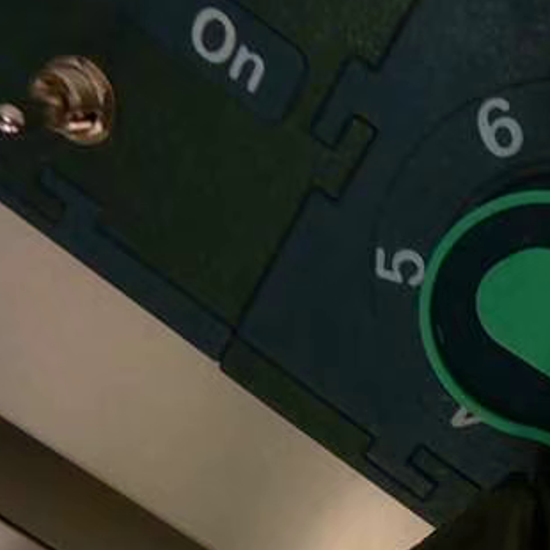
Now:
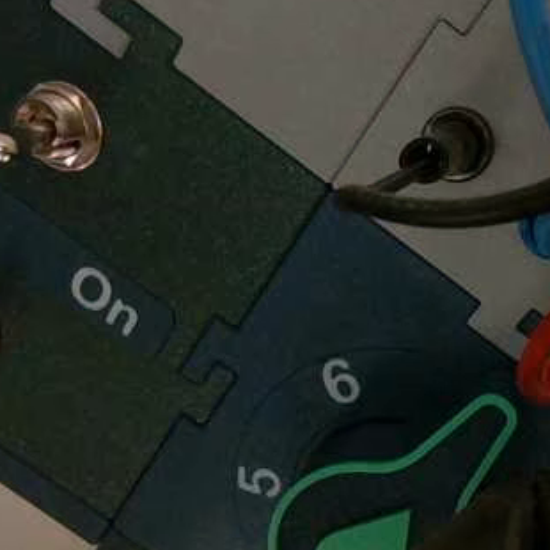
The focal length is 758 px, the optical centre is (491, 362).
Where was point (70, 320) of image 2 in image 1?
[190, 79]
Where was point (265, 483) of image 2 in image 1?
[407, 268]
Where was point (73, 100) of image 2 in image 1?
out of view
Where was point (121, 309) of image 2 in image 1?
[246, 59]
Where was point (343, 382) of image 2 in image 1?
[502, 128]
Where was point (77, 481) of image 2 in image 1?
[198, 281]
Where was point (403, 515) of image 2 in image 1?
out of view
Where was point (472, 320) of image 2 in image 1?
out of view
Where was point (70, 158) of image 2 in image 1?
out of view
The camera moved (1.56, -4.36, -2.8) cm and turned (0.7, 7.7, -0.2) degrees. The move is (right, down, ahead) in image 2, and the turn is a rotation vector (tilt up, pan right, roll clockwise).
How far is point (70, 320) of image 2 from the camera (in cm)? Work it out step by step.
Same point in image 1: (190, 79)
Lens distortion: small
Corrected for the turn = (190, 79) rotated by (-0.7, -7.7, 0.2) degrees = (67, 70)
Shift in y = 70 - 320 = -250 px
Pixels from centre = 70 - 362 = -292 px
Depth = (focal length × move down - pixels from centre × move ahead) / shift = (758 × (-4.36) - (-292) × (-2.8)) / (-250) = (-3304.88 - 817.6) / (-250) = -4122.48 / (-250) = 16.5 cm
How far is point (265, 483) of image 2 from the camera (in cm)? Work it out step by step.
Same point in image 1: (407, 268)
Lens distortion: small
Corrected for the turn = (407, 268) rotated by (-0.7, -7.7, 0.2) degrees = (302, 275)
Shift in y = 275 - 483 = -208 px
Pixels from centre = 275 - 362 = -87 px
Depth = (focal length × move down - pixels from centre × move ahead) / shift = (758 × (-4.36) - (-87) × (-2.8)) / (-208) = (-3304.88 - 243.6) / (-208) = -3548.48 / (-208) = 17.1 cm
